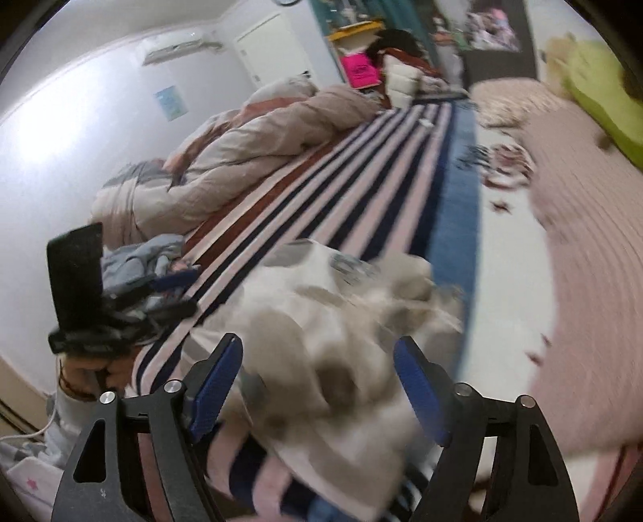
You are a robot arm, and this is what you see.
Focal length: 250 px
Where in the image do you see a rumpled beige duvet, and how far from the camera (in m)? (241, 153), 0.73 meters
